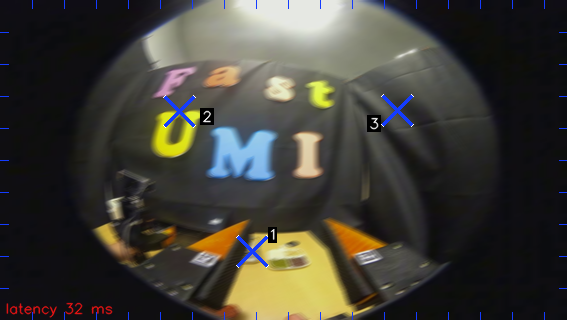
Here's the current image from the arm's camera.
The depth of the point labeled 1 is 439 mm.
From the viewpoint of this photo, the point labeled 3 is 581 mm away.
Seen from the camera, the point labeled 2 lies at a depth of 629 mm.
